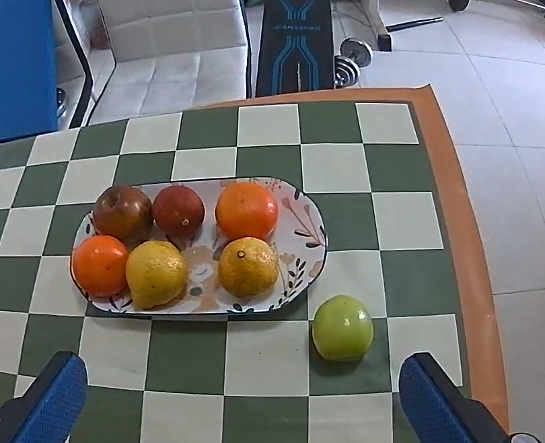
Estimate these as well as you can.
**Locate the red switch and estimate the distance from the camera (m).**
I'd need a view that shows the red switch, and this one doesn't.

